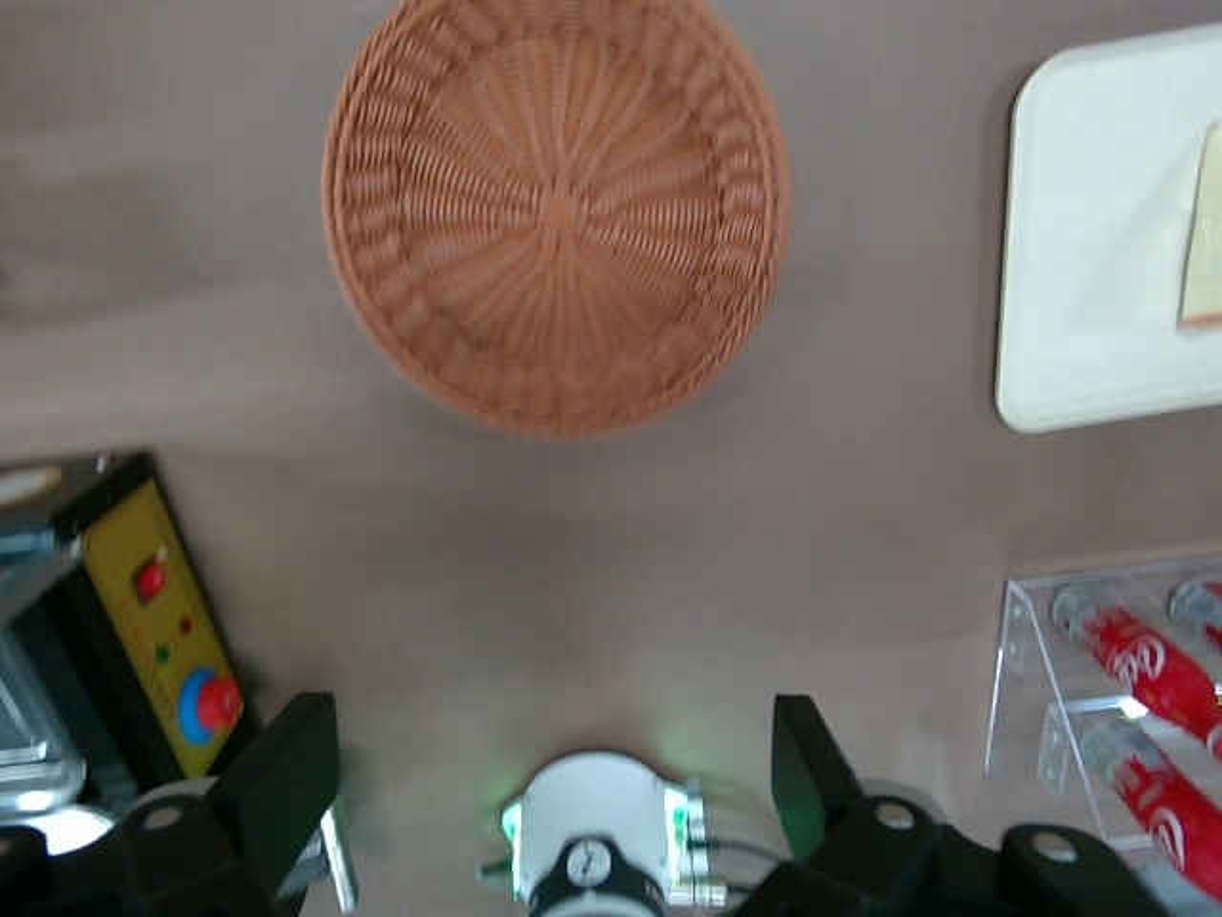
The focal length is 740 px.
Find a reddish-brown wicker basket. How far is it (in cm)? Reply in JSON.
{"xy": [558, 172], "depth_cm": 49.4}
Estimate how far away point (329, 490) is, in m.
0.600
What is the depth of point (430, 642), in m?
0.665
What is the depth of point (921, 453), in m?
0.603
